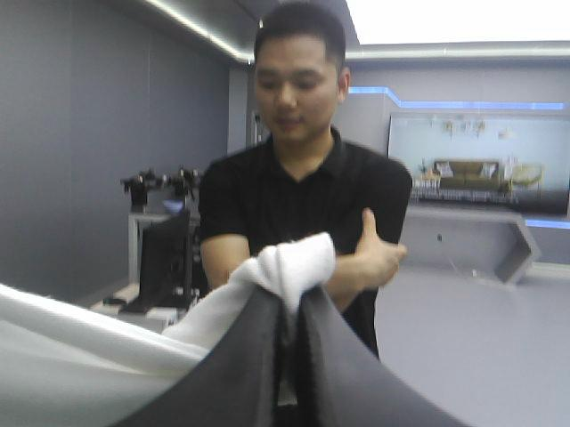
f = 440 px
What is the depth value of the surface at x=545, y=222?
Close to 3.44 m.
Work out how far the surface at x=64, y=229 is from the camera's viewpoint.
Maybe 3.16 m.
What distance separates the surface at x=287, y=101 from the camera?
Its depth is about 0.77 m.
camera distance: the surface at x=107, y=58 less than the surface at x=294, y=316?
no
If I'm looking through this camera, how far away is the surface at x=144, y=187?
Depth: 3.40 m.
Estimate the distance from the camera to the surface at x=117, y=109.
Its depth is about 3.48 m.
